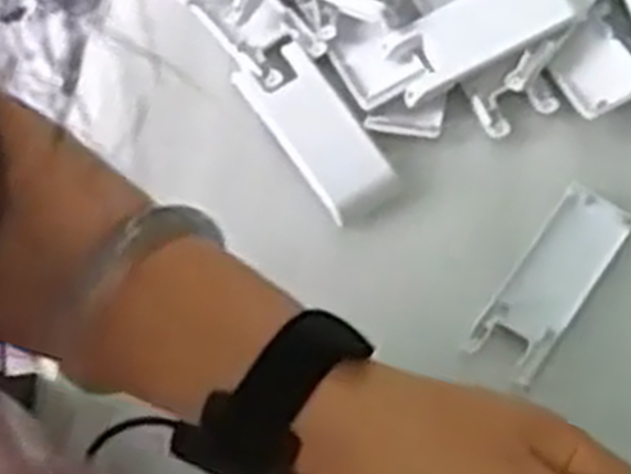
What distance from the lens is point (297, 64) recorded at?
62.1 centimetres

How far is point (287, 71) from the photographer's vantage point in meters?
0.620

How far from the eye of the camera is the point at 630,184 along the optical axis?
1.912ft

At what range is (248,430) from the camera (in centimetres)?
41.4

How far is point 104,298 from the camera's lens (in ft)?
1.309

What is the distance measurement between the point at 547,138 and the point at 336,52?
120 millimetres

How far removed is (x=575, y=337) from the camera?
0.553 metres

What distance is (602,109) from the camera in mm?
577

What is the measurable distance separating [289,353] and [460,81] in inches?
10.14

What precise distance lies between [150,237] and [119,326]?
32mm

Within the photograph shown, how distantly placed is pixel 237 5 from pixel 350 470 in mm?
325

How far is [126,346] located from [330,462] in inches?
3.08

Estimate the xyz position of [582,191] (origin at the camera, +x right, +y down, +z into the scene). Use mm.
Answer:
(136, -23, 578)

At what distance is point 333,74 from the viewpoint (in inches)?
24.27

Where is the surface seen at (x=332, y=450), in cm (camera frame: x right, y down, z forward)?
(0.6, 6.9, 37.5)

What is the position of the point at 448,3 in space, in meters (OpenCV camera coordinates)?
(0.070, -0.121, 0.603)

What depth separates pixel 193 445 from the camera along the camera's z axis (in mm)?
429
